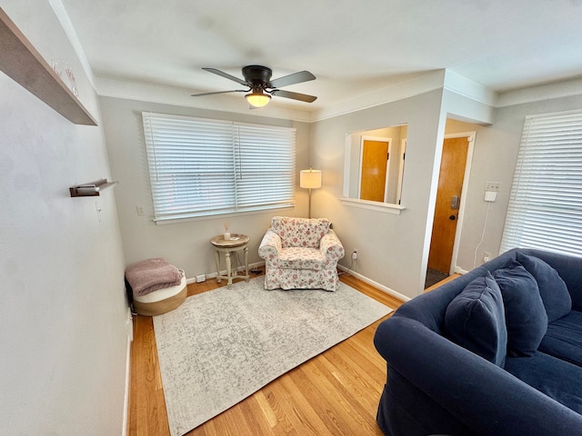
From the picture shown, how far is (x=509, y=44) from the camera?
1.70 metres

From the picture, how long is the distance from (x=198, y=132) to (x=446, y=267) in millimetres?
4067

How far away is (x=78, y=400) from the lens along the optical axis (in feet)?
2.48

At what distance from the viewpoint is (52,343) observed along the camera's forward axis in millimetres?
616

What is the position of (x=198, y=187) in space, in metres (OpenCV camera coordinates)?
(-1.22, -0.40, 3.08)

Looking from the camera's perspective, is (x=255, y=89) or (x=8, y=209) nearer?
(x=8, y=209)

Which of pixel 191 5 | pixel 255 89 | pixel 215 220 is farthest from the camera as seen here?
pixel 215 220

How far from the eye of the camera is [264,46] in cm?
177

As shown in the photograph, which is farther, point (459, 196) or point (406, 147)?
point (459, 196)

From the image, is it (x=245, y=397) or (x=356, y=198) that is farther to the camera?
(x=356, y=198)

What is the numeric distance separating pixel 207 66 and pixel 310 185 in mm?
1979

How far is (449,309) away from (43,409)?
1571mm

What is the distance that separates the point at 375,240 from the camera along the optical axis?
308cm

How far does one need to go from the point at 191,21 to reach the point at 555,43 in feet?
8.37

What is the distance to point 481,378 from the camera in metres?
0.88

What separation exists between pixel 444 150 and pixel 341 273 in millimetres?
2418

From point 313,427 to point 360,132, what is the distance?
10.6ft

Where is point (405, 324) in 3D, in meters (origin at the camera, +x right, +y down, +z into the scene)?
(0.57, 0.53, 1.15)

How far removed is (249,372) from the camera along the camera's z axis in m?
1.80

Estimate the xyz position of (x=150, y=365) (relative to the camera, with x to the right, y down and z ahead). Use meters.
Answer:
(-1.14, 1.20, 1.88)

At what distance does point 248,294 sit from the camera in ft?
9.53

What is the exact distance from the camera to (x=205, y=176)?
310 centimetres

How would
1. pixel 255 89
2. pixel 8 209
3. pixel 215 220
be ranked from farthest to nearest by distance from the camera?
pixel 215 220, pixel 255 89, pixel 8 209
